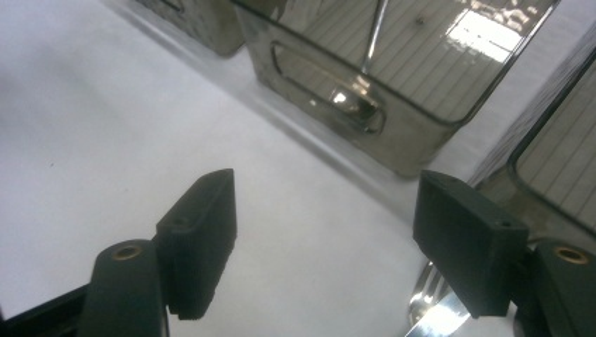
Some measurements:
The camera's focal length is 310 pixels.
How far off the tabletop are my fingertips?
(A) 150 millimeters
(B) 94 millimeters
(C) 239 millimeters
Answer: (B)
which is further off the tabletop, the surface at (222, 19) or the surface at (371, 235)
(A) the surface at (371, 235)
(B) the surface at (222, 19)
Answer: (B)
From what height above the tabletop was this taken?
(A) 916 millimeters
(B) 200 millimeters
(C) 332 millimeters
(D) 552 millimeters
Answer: (B)
